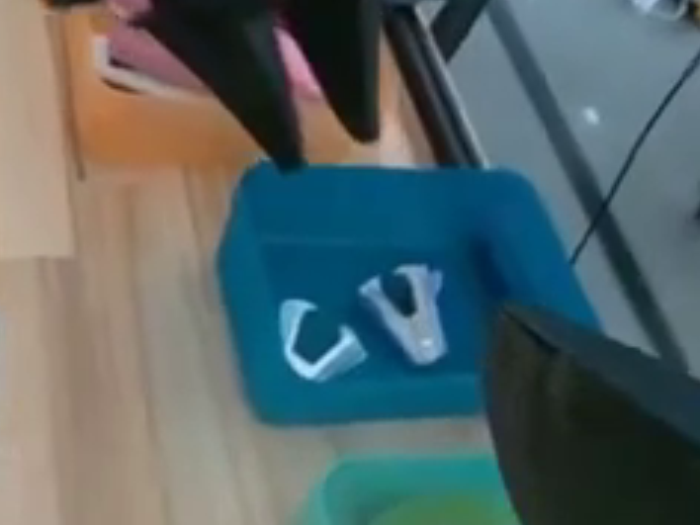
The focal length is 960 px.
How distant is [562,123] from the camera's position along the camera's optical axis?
2.16m

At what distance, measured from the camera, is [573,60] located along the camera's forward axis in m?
2.31

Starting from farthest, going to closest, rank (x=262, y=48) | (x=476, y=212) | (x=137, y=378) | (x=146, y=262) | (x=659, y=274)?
(x=659, y=274) > (x=476, y=212) > (x=146, y=262) > (x=137, y=378) > (x=262, y=48)

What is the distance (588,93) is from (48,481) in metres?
2.00

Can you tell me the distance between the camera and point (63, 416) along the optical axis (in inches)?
17.90

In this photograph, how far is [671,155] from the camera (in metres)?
2.24

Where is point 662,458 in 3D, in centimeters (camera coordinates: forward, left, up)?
(8.2, -2.3, -1.5)

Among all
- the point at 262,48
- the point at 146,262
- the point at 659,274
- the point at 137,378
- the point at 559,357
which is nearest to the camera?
the point at 559,357

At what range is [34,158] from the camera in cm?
52.5

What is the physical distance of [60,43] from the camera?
57.8cm

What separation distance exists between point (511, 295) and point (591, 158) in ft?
5.27

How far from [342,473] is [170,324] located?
0.13 meters

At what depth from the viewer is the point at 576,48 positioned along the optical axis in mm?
2342

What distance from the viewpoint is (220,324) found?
0.52m

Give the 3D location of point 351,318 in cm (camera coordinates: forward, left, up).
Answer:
(55.8, 0.2, -3.1)

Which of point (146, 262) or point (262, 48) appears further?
point (146, 262)

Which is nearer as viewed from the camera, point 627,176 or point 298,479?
point 298,479

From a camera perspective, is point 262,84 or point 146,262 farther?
point 146,262

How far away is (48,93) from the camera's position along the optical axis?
554 mm

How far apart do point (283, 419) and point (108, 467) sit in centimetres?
9.4

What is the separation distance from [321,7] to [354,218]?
0.653 feet

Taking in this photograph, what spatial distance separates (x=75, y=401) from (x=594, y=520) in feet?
1.32

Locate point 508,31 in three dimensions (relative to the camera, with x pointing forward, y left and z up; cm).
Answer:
(227.8, -35.3, 53.3)
